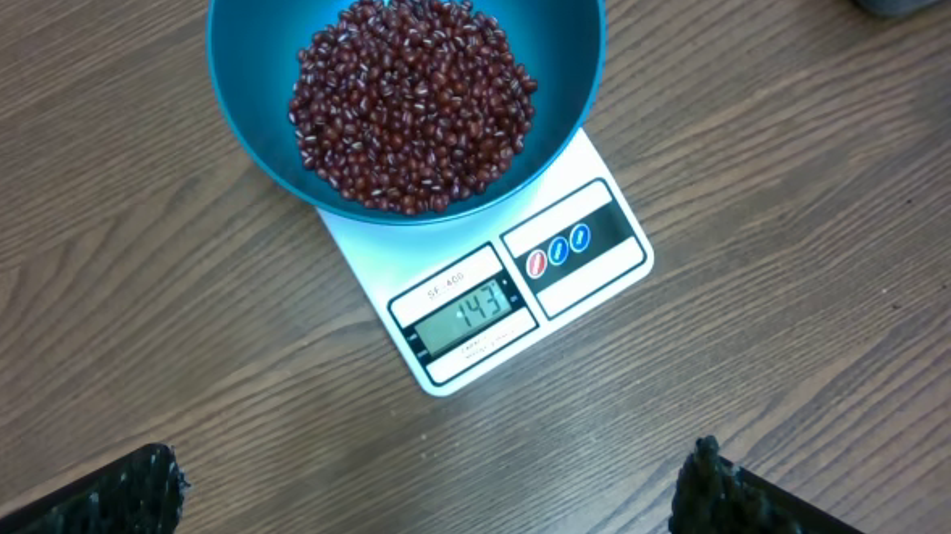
Prompt: From the wrist camera view, how far is the blue bowl located at column 260, row 29 from the fingertips, in meters? Roughly is fine.
Response: 0.23m

Prompt: How deep is the white scale located at column 483, row 279 relative to the fingertips, in the gripper's pointing direction, in meters? Roughly is fine.
Response: 0.19m

Prompt: The white scale located at column 483, row 279, relative to the gripper: left side or right side?
Response: right

